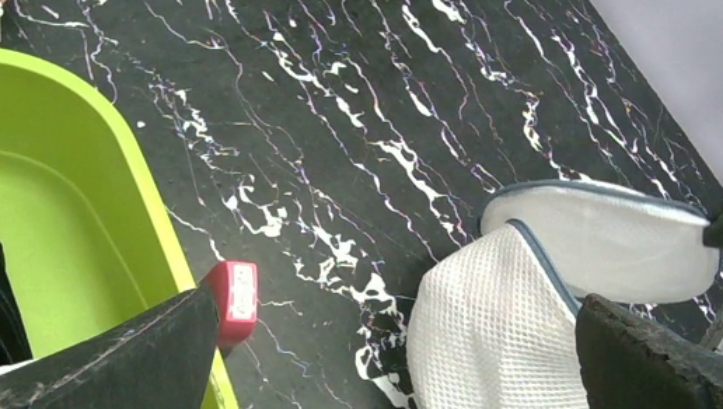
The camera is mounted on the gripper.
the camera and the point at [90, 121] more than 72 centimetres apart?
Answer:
no
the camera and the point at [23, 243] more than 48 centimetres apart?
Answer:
no
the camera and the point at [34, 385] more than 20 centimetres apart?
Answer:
no
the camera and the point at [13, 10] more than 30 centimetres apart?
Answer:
yes
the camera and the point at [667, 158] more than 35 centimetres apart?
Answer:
yes
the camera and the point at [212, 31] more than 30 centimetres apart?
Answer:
yes
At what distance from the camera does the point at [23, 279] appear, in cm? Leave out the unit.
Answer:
31.7
